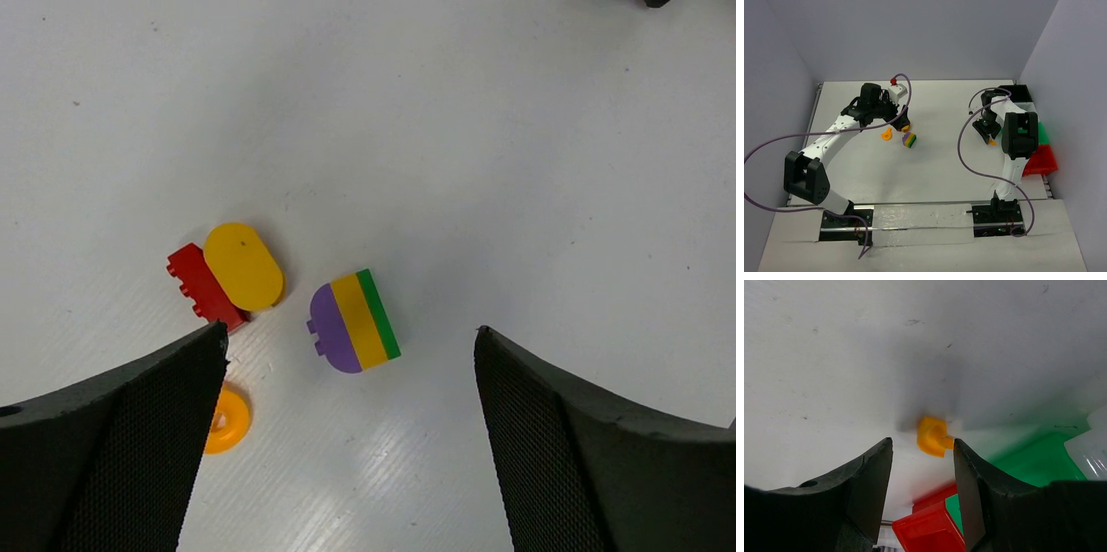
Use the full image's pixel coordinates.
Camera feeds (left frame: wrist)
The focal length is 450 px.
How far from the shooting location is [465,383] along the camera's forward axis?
340 mm

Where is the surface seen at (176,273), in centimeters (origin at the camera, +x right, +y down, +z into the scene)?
(-12.5, -0.4, 29.4)

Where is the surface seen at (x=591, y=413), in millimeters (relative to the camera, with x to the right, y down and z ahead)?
(39, 23, 77)

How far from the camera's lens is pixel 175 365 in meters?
0.111

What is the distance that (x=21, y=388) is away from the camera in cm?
30.3

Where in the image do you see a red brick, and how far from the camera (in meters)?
(195,286), 0.295 meters

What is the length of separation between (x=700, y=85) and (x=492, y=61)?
0.623ft

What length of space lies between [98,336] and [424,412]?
0.783 ft

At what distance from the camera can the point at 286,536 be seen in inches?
12.36

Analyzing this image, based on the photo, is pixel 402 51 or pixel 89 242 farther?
pixel 402 51

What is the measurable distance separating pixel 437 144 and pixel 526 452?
0.971 ft

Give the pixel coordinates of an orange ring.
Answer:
[228, 416]

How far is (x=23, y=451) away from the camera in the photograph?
2.48 inches

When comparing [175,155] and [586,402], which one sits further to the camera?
[175,155]

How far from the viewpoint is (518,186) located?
1.185 feet

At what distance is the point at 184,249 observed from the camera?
0.296 m

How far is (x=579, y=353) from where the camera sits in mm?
353

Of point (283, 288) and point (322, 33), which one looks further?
point (322, 33)

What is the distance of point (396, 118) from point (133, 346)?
0.259 meters
